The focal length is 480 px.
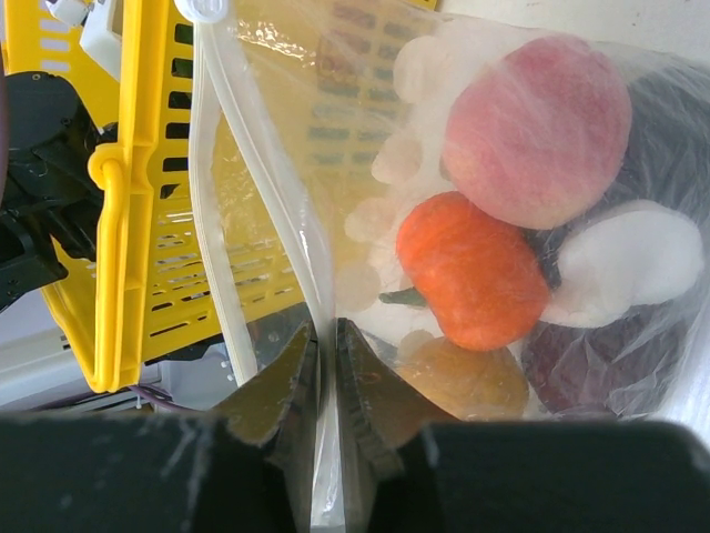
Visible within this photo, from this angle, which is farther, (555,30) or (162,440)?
(555,30)

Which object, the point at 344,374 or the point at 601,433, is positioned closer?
the point at 601,433

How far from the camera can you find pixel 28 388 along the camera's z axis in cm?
45.8

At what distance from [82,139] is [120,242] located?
0.208 feet

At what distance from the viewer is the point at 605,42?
26.9 centimetres

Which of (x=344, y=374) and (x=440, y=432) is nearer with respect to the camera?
(x=440, y=432)

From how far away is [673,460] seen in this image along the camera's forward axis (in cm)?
3.2

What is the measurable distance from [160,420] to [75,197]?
293 mm

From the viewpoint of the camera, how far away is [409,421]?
0.074 metres

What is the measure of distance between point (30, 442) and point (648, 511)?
40mm

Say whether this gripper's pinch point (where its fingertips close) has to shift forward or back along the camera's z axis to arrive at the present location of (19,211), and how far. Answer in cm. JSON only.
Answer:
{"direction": "forward", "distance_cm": 12.4}

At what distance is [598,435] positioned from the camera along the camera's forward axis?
3.3 cm

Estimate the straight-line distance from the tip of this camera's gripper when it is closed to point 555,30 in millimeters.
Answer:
261

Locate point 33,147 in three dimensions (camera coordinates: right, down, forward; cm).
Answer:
(-17.1, -6.3, 24.1)

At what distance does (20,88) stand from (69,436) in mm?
307

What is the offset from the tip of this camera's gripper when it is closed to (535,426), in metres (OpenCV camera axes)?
(0.023, -0.007, -0.116)

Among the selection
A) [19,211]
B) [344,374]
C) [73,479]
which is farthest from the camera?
[19,211]

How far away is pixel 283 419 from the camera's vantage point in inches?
2.91

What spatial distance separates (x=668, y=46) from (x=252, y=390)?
28.7 centimetres

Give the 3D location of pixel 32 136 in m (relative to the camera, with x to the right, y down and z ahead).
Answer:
(-0.174, -0.070, 0.244)

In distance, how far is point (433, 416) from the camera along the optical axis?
78mm

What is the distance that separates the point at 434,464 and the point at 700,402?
0.985ft

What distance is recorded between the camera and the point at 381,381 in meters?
0.094

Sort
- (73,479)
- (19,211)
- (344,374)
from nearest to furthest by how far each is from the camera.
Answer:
(73,479)
(344,374)
(19,211)

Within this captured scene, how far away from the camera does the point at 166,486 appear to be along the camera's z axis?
0.098 feet

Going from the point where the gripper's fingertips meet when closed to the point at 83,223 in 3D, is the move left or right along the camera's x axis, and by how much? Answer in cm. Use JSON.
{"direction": "left", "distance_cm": 16.7}

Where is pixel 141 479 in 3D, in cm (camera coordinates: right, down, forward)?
(-1.4, 1.4, 2.9)
